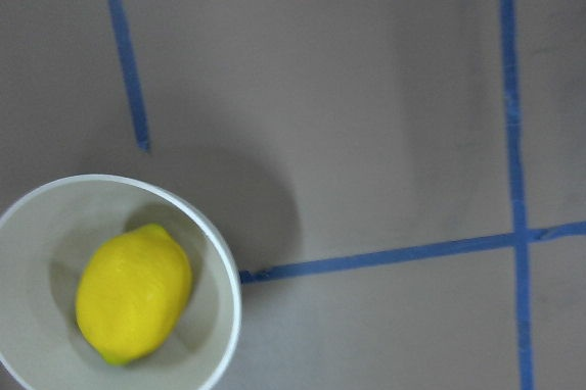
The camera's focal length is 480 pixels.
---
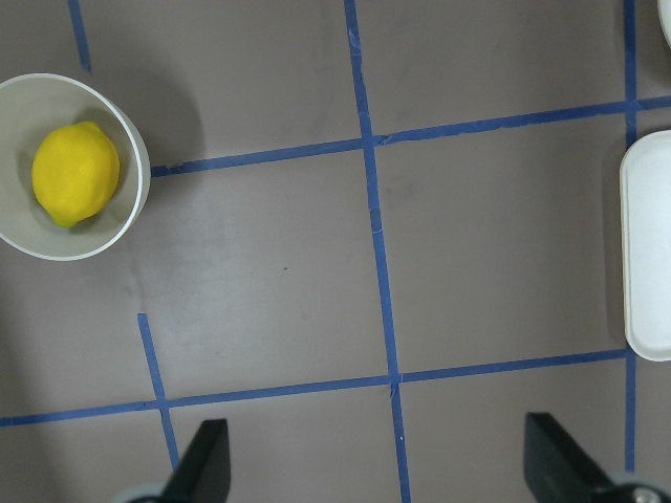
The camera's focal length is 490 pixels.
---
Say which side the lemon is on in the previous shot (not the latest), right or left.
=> Left.
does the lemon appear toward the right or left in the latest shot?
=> Left.
